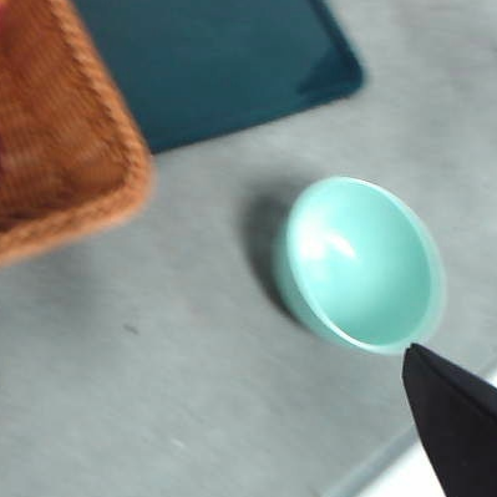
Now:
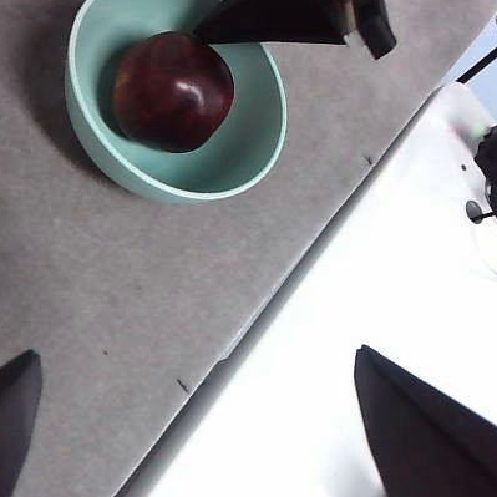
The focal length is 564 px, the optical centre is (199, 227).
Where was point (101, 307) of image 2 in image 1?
[265, 411]
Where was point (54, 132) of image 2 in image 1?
[255, 271]
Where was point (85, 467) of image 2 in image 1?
out of view
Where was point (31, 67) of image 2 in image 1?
[249, 223]
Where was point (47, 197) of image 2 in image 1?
[243, 317]
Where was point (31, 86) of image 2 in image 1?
[247, 236]
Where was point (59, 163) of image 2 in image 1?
[255, 294]
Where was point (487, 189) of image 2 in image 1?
out of view
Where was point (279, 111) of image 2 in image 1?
[432, 292]
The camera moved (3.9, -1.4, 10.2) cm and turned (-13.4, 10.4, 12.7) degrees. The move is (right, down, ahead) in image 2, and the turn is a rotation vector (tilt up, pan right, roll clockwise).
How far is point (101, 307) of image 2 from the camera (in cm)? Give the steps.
In image 1: (265, 411)
Lens distortion: small
Without the rotation = (265, 411) rotated by (13.4, -10.4, -12.7) degrees = (185, 266)
Shift in x = 185 - 101 = 84 px
Pixels from centre = 185 - 199 = -14 px
Depth = (focal length × move right - pixels from centre × move ahead) / shift = (564 × 3.9 - (-14) × 10.2) / 84 = (2199.6 - (-142.8)) / 84 = 2342.4 / 84 = 27.9 cm
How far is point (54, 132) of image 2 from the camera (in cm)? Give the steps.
In image 1: (255, 271)
Lens distortion: small
Without the rotation = (255, 271) rotated by (13.4, -10.4, -12.7) degrees = (146, 137)
Shift in x = 146 - 54 = 92 px
Pixels from centre = 146 - 199 = -53 px
Depth = (focal length × move right - pixels from centre × move ahead) / shift = (564 × 3.9 - (-53) × 10.2) / 92 = (2199.6 - (-540.6)) / 92 = 2740.2 / 92 = 29.8 cm
